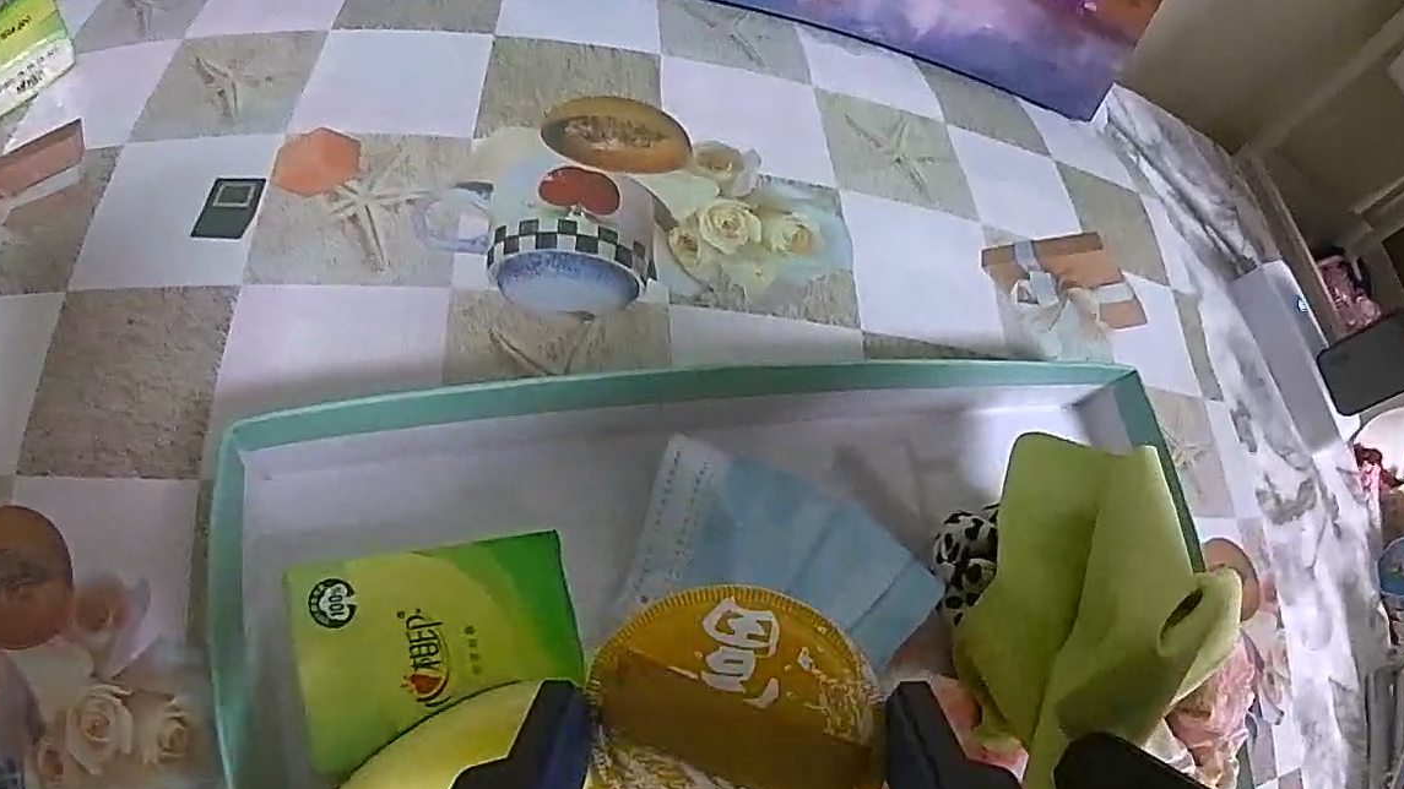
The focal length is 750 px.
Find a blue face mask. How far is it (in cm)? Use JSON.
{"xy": [781, 524], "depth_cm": 18.3}
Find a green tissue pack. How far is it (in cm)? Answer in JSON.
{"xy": [427, 636], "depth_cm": 14.6}
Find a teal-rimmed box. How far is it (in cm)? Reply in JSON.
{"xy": [612, 388], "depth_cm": 18.1}
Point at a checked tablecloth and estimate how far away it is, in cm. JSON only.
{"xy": [122, 305], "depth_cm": 16.4}
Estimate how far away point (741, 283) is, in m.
0.234
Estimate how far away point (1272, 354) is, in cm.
34.9
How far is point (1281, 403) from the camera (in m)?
0.347
